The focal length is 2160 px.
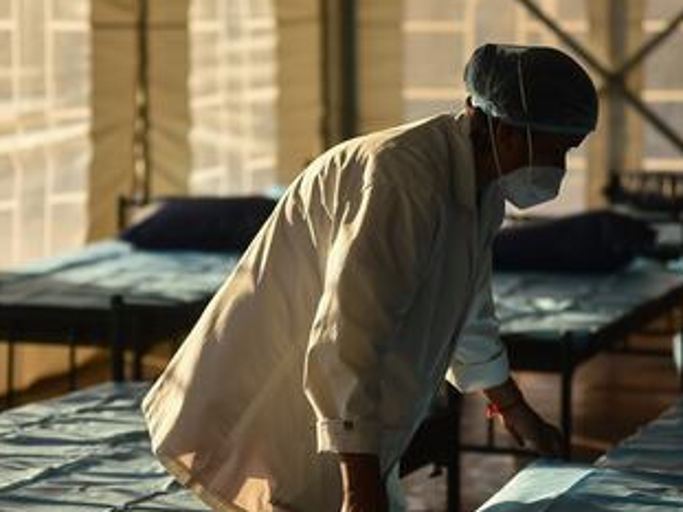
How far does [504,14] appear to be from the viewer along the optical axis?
947 centimetres

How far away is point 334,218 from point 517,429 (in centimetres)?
55

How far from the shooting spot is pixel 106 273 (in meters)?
6.47

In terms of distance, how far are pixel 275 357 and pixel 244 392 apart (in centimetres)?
7

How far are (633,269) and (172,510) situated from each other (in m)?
3.45

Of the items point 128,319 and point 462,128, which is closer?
point 462,128

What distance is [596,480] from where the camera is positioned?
353 cm

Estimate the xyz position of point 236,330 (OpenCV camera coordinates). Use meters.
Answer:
(-0.16, 0.11, 3.20)

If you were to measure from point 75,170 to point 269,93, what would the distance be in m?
1.64

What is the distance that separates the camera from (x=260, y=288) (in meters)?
3.19

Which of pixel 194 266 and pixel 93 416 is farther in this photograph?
pixel 194 266

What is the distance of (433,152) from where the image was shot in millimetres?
3036

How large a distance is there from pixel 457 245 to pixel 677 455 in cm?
88

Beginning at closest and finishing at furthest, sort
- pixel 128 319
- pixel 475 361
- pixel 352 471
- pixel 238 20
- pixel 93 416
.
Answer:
pixel 352 471, pixel 475 361, pixel 93 416, pixel 128 319, pixel 238 20

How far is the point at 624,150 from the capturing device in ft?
30.6

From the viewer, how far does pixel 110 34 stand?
786 centimetres

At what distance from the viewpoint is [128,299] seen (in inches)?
229

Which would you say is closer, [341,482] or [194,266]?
[341,482]

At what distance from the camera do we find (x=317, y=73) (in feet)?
31.3

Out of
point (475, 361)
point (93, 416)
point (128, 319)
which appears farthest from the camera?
point (128, 319)

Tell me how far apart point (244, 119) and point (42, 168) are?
165 cm

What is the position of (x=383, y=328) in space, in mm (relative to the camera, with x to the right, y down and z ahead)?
(56, 97, 2889)

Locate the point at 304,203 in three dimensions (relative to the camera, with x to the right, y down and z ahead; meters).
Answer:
(-0.05, -0.08, 3.13)
